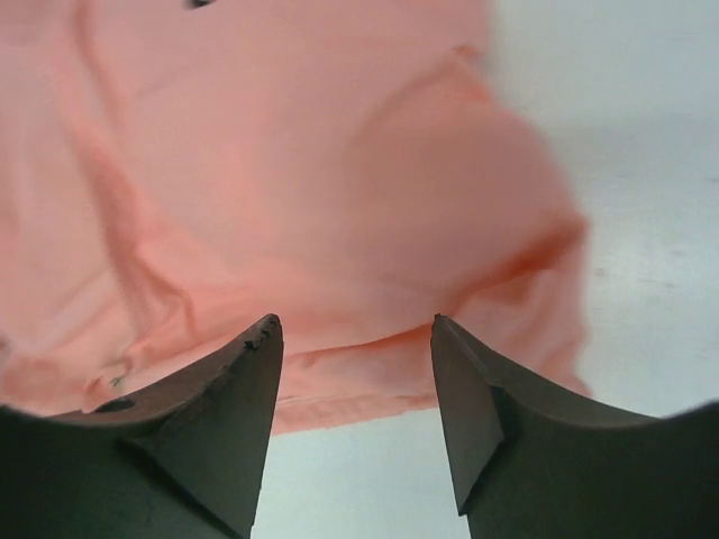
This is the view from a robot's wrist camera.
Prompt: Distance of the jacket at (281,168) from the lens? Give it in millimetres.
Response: It's roughly 242 mm from the lens.

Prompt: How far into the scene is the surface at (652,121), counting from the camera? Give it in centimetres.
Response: Somewhere near 20.5 cm.

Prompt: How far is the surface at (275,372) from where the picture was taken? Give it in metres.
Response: It's 0.136 m away.

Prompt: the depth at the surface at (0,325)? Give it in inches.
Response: Around 12.7 in.

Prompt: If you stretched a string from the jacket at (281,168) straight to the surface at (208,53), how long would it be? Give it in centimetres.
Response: Roughly 8.5 cm in a straight line.

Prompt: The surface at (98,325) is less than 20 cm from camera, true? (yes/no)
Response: no

